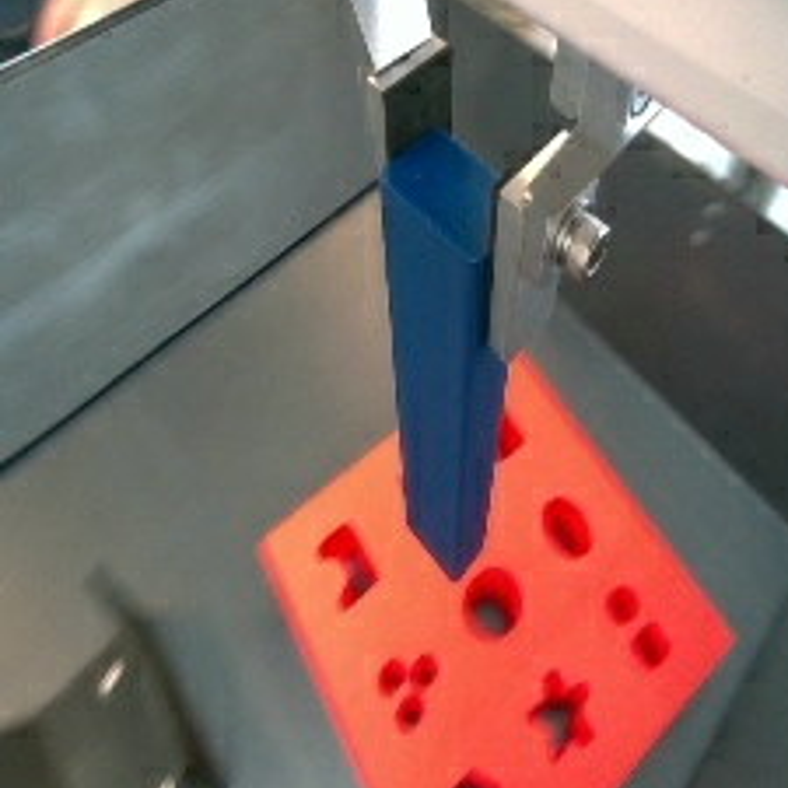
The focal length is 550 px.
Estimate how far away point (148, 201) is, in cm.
51.0
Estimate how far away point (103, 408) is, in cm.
49.0
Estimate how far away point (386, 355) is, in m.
0.516
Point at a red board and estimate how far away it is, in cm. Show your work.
Pixel: (530, 684)
Endpoints: (345, 736), (643, 515)
Size in the image = √((643 − 345)² + (736 − 515)²) = 371 px
Real size ≈ 23.2 cm
Depth = focal length × real size / size in the image = 550 × 23.2 / 371 = 34.4 cm
